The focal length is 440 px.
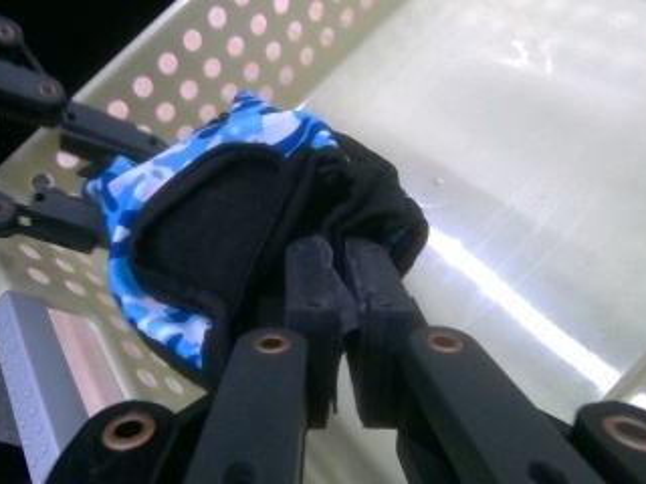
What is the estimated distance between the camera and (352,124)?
0.225 meters

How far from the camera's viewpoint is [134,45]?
17.7cm

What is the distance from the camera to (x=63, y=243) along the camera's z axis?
131mm

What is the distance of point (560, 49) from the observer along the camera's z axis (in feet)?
0.671

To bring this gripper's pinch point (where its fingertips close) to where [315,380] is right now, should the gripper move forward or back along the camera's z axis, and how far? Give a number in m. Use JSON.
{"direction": "back", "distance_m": 0.036}

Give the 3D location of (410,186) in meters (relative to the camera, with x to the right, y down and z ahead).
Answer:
(0.039, -0.025, 0.199)

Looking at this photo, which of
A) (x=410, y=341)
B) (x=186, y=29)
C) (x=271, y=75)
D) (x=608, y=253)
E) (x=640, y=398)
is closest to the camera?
(x=410, y=341)

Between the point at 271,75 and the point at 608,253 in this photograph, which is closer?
the point at 608,253

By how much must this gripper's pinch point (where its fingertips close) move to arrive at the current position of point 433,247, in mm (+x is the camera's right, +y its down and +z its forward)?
(44, -4, 70)

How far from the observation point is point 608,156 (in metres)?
0.176

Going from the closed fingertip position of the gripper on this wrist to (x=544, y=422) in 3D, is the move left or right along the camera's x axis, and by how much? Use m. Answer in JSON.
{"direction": "right", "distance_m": 0.026}

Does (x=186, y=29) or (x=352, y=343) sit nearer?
(x=352, y=343)

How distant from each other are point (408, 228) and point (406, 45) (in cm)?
16.4

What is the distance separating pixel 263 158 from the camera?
0.119 meters

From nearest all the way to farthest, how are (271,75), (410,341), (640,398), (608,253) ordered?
(410,341)
(640,398)
(608,253)
(271,75)

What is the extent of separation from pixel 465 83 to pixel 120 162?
16.2cm

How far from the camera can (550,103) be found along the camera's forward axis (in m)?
0.194

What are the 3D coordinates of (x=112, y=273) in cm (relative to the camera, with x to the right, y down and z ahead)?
(-5.1, 0.8, 10.1)

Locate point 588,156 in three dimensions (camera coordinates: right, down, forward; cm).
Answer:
(10.3, -3.4, 17.9)

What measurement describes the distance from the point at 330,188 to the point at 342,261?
0.019 metres

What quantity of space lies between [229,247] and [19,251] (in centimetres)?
10.7

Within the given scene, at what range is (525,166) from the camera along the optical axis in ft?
0.608

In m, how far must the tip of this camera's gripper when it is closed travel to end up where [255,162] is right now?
0.034

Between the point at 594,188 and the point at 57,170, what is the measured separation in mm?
218

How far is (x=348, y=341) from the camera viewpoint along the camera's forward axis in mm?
82

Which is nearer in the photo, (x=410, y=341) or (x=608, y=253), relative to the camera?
(x=410, y=341)

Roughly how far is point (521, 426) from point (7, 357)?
0.434ft
